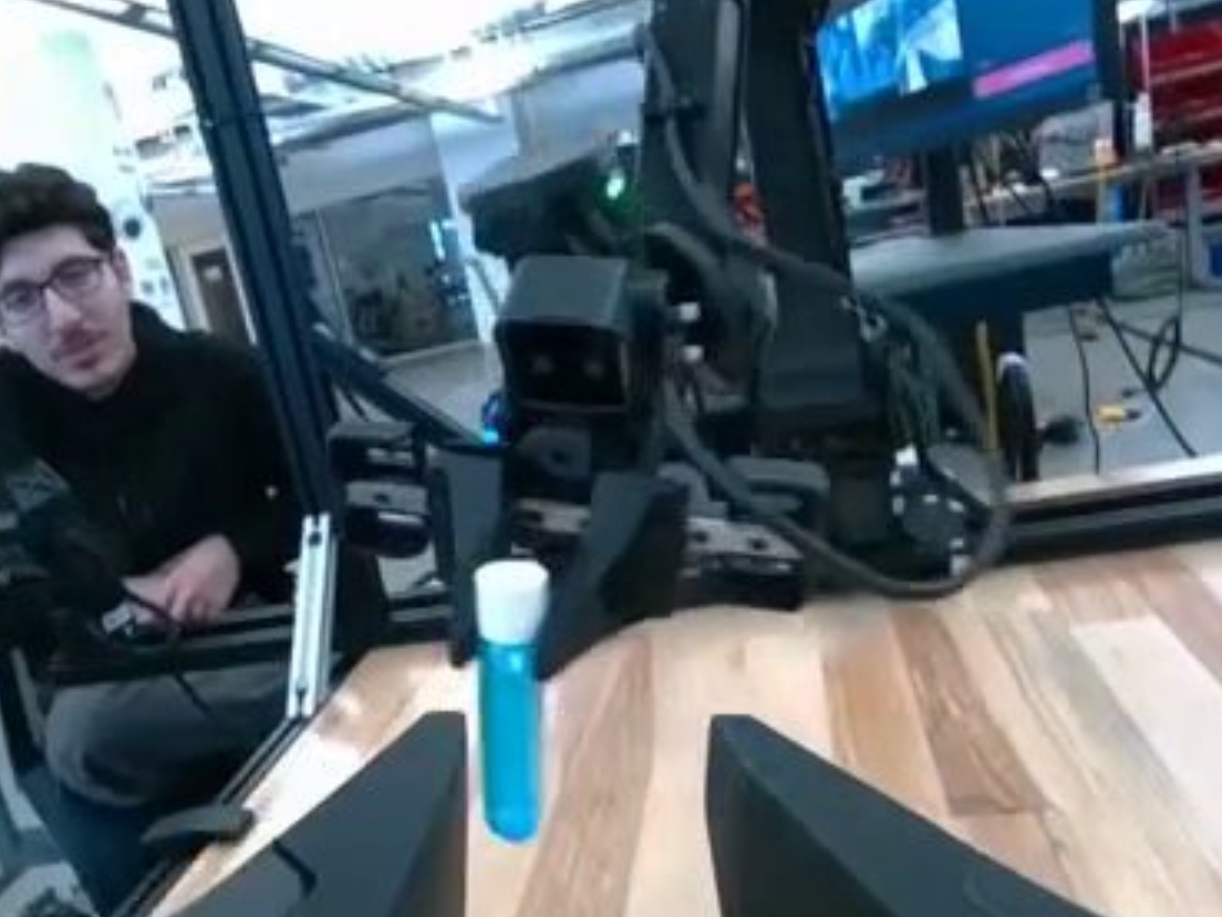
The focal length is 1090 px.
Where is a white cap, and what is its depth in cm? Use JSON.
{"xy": [509, 583], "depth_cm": 33.3}
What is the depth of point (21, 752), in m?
1.440
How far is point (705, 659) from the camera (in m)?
0.656
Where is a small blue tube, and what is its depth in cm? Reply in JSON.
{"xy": [509, 696], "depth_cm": 34.4}
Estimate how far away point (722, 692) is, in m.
0.606
